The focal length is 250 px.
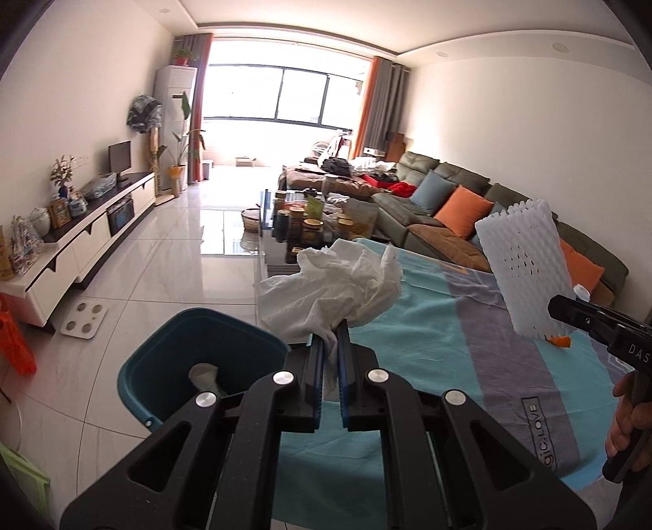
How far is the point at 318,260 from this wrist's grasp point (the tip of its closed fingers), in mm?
41

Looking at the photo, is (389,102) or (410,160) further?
(389,102)

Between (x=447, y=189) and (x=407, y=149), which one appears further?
(x=407, y=149)

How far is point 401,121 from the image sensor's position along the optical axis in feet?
10.947

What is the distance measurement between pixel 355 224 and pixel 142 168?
2.691 m

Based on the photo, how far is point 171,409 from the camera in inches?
10.65

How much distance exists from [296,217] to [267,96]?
13.867 ft

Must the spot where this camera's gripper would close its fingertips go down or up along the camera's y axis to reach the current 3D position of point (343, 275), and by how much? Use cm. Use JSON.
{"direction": "up", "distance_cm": 2.8}

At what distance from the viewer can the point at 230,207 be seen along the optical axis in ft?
8.372

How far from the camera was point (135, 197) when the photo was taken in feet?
5.693

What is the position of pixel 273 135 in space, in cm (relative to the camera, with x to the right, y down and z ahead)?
(-107.7, -250.0, 436.1)

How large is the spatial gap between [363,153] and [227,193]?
200.6 cm

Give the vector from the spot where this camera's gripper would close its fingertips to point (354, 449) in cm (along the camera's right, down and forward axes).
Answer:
(2.2, 11.9, 3.4)

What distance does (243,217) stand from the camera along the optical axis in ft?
6.672

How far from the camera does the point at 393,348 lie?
27.6 centimetres

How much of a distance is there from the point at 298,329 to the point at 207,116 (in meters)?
5.181

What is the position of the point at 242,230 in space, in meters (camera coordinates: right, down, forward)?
(-0.752, -0.291, 2.101)

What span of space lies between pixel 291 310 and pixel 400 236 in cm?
193.0

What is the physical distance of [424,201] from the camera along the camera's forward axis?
219.9 cm

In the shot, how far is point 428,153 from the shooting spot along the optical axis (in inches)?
110.76

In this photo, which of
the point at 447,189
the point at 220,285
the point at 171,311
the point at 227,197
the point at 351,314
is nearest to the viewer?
the point at 351,314

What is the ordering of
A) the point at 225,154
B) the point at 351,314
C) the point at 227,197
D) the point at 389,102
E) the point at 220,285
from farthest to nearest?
the point at 225,154
the point at 389,102
the point at 227,197
the point at 220,285
the point at 351,314

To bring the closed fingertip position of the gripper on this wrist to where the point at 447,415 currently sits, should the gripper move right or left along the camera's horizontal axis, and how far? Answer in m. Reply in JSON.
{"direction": "right", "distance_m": 0.036}

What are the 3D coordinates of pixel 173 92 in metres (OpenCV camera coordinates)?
(-1.871, -2.072, 2.046)

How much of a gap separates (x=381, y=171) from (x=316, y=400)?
3.072 meters

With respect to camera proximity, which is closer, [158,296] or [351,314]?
[351,314]

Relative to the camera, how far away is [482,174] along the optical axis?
79.85 inches
